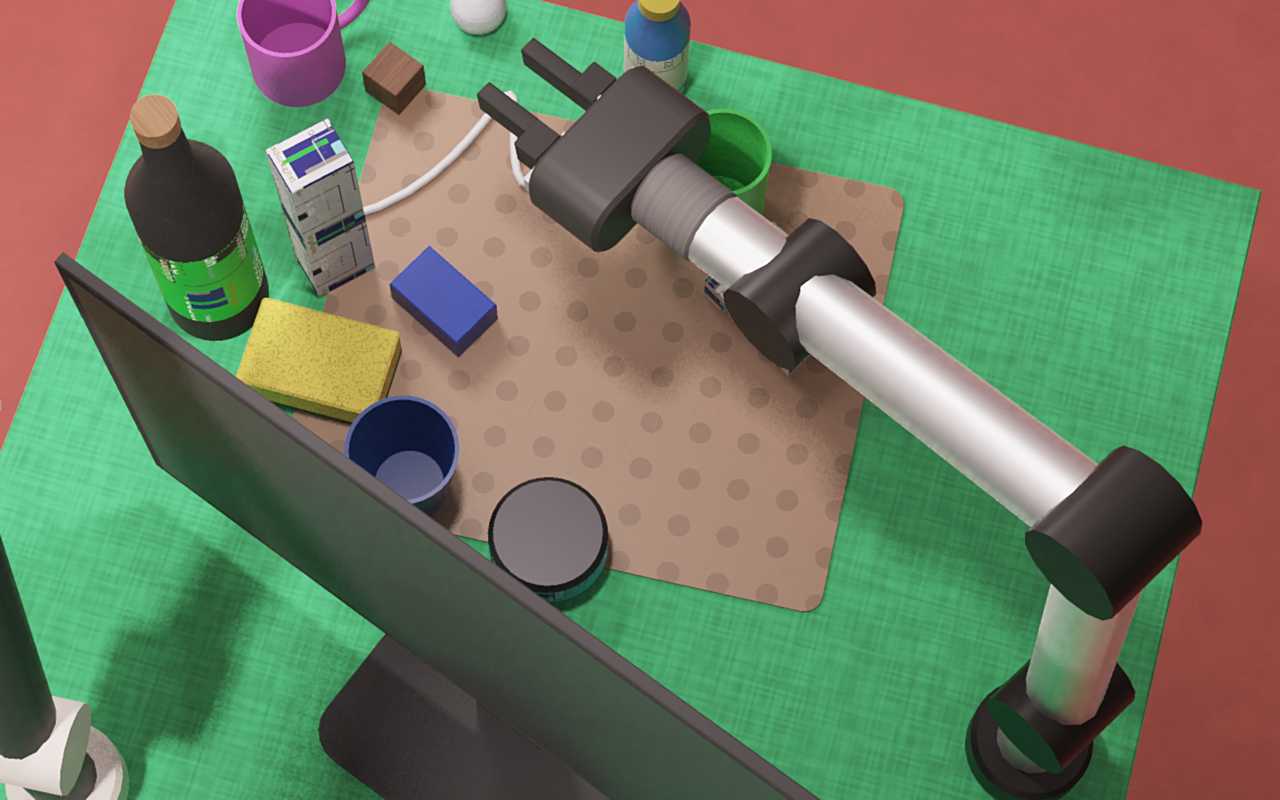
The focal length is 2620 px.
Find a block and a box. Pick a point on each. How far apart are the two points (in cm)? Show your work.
Block: pixel (443, 301), depth ~ 190.3 cm
Box: pixel (322, 206), depth ~ 180.0 cm
Difference in the image plane ~ 9.7 cm
Depth difference = 190.3 - 180.0 = 10.3 cm
Straight-line distance = sqrt(difference in the image plane**2 + depth difference**2) = sqrt(9.7**2 + 10.3**2) = 14.1 cm
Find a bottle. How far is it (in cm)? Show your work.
Position in the image: (193, 226)
Edges: (138, 237), (241, 196)
Apparent size = sqrt((241 - 138)**2 + (237 - 196)**2) = 111 px
True size ~ 7.4 cm
Depth = focal length * true size / apparent size = 2620 * 7.4 / 111 = 174.7 cm
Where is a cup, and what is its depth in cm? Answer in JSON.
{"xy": [406, 448], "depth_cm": 188.8}
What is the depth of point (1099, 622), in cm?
147.6
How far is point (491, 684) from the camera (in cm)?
166.7
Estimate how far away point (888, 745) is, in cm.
183.2
